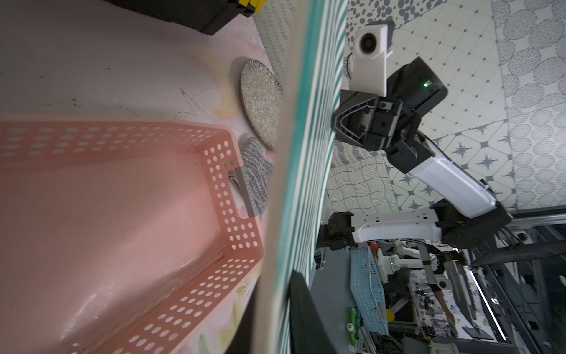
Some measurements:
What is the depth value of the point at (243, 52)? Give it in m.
0.559m
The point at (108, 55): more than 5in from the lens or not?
yes
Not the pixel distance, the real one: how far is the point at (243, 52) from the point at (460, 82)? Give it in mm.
637mm
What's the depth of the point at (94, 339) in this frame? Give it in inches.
7.7in
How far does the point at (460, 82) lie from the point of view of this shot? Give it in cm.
58.3cm
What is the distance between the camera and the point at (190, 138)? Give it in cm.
29.5cm
